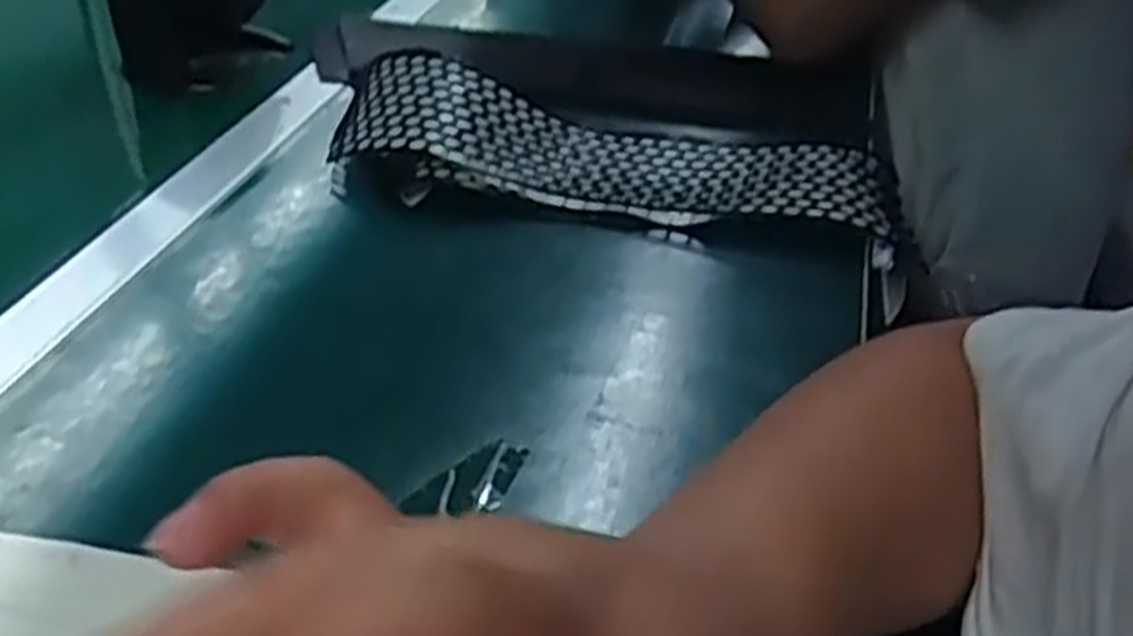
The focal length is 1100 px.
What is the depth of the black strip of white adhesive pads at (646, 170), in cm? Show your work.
Opposite edges: (339, 123), (893, 178)
Physical size ≈ 32.2 cm
Size in the image = sqrt((893 - 339)^2 + (178 - 123)^2) = 557 px
Distance = focal length * physical size / size in the image = 1100 * 32.2 / 557 = 63.6 cm
